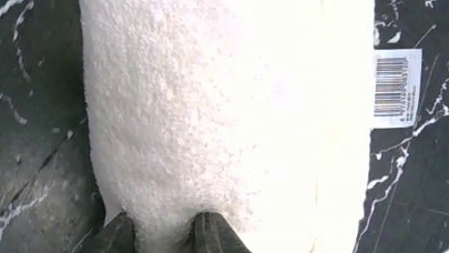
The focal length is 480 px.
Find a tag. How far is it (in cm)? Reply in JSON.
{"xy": [397, 72], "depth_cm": 19.4}
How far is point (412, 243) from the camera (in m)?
0.209
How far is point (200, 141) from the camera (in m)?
0.142
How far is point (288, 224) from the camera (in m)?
0.164
